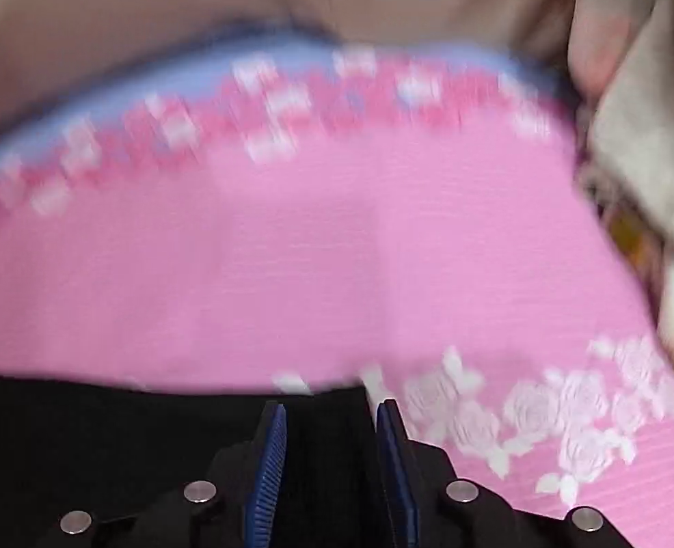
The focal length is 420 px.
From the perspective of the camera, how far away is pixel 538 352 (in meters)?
0.21

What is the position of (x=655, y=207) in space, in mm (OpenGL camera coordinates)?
(225, 52, -236)

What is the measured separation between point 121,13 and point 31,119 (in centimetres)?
19.7

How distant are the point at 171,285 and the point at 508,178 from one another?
24.8 centimetres

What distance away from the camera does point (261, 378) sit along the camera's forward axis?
0.694ft

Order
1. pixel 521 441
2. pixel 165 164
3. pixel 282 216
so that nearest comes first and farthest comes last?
pixel 521 441 < pixel 282 216 < pixel 165 164

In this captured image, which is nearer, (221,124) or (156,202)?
(156,202)

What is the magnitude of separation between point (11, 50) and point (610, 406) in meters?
0.56

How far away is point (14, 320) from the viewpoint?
26.1 cm

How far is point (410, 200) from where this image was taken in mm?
283

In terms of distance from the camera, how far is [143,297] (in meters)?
0.26

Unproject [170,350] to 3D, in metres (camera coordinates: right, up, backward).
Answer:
(-0.096, -0.043, -0.228)

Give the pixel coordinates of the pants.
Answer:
[325, 542]

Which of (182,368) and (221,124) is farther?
(221,124)

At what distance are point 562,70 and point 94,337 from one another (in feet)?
1.58

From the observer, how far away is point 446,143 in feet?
1.05

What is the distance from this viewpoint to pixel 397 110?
0.35m

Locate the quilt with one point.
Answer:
(264, 269)

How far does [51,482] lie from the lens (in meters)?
0.17
